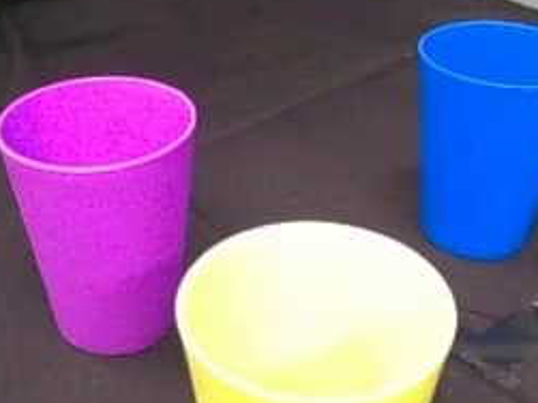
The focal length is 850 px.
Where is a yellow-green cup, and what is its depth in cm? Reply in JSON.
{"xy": [316, 324], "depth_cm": 22.2}
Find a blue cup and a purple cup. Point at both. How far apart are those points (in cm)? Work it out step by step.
Blue cup: pixel (476, 168), depth ≈ 31.2 cm
Purple cup: pixel (97, 148), depth ≈ 30.2 cm
Difference in the image plane ≈ 13.8 cm
Depth difference = 31.2 − 30.2 = 1.0 cm
Total distance = √(difference in the image plane² + depth difference²) = √(13.8² + 1.0²) = 13.8 cm
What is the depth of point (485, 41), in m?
0.343
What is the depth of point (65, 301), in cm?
28.0
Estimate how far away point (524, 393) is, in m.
0.280
